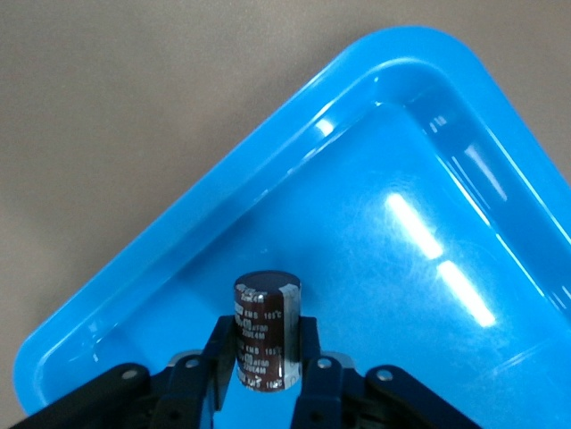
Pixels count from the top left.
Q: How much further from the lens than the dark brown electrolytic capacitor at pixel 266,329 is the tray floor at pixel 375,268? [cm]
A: 3.3
